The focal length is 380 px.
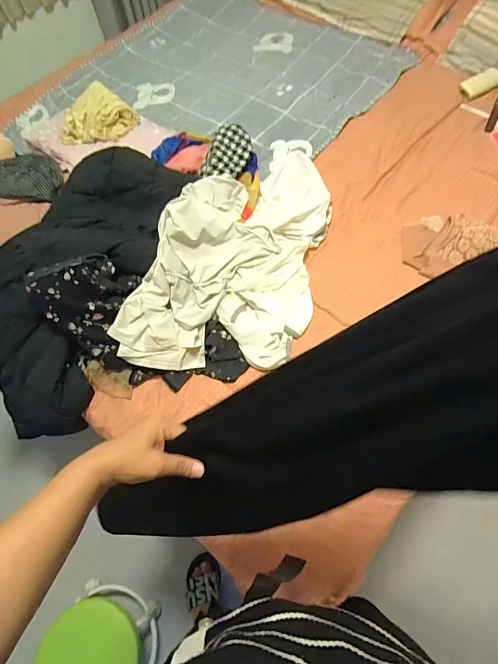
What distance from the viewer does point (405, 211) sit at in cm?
109.9

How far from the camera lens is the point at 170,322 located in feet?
2.82

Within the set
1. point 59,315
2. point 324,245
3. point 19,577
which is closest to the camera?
point 19,577

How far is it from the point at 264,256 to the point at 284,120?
2.122 ft

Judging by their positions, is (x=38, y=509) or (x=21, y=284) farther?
(x=21, y=284)

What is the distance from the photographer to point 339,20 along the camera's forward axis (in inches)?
61.36

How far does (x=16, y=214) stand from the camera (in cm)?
98.4

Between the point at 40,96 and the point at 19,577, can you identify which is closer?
the point at 19,577

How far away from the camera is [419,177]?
3.818ft

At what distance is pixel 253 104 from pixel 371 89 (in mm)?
427

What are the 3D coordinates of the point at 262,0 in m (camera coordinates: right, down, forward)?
(0.062, -1.469, 1.677)

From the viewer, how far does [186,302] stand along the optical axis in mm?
890

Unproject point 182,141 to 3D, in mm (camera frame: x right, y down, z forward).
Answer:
(-191, -548, 1088)

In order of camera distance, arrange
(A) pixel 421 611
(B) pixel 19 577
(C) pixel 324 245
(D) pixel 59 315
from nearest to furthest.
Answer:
1. (B) pixel 19 577
2. (D) pixel 59 315
3. (C) pixel 324 245
4. (A) pixel 421 611

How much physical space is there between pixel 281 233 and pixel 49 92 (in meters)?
1.13

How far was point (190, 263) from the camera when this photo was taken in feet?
2.99

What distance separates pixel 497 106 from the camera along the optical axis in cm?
126.6

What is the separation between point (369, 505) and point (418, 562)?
75.9 centimetres

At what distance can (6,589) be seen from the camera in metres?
0.32

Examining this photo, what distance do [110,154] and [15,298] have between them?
0.44m

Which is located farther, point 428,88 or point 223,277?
point 428,88

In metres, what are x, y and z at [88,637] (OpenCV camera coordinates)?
(-0.404, 0.767, 0.949)

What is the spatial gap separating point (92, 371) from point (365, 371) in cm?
68.1
